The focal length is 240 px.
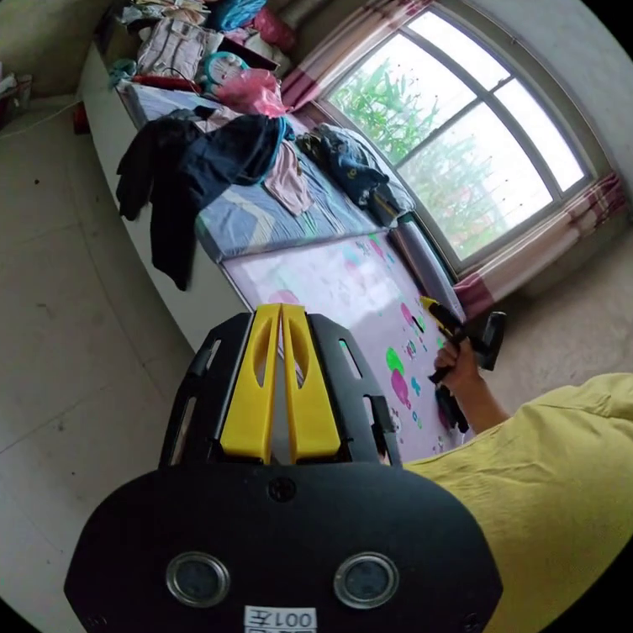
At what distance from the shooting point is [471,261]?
2651mm

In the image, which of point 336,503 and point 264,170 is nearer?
point 336,503

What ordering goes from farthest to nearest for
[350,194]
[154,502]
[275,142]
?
[350,194] > [275,142] > [154,502]

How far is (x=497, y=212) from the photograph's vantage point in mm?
2212

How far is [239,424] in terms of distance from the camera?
67 mm

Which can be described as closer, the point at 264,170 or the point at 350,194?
the point at 264,170

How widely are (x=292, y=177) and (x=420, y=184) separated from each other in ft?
7.677

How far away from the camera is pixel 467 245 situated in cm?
261.6

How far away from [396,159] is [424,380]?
272.1 centimetres

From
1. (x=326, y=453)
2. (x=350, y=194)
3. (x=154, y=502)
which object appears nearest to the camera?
(x=154, y=502)

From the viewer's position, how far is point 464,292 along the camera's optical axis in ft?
7.874

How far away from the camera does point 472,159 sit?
6.771 ft

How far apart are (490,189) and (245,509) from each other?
3307 mm

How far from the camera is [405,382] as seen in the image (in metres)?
1.039

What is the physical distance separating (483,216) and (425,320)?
186.2 cm

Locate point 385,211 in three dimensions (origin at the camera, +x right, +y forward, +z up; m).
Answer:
(0.593, 1.844, 0.873)

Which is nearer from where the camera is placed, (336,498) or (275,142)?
(336,498)

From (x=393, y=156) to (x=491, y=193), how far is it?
50.58 inches

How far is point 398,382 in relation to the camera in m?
0.988

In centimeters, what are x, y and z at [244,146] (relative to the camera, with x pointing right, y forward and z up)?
(-26.2, 73.8, 64.9)

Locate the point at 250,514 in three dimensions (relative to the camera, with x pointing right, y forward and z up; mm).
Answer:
(-14, 41, -45)

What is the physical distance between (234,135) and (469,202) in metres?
2.788

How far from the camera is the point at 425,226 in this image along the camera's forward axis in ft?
8.758
